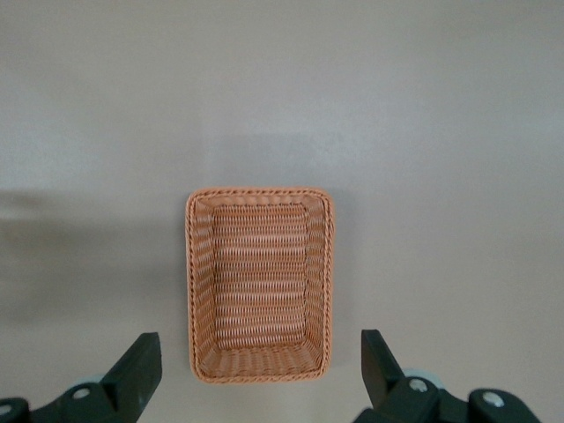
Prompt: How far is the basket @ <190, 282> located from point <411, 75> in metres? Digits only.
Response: 0.525

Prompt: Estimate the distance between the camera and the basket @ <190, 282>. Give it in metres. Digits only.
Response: 0.568

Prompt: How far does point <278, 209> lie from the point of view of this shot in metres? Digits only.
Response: 0.610

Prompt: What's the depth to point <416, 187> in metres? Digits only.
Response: 0.623

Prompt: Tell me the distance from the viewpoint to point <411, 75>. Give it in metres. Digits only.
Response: 0.599

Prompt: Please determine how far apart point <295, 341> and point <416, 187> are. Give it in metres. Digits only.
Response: 0.366

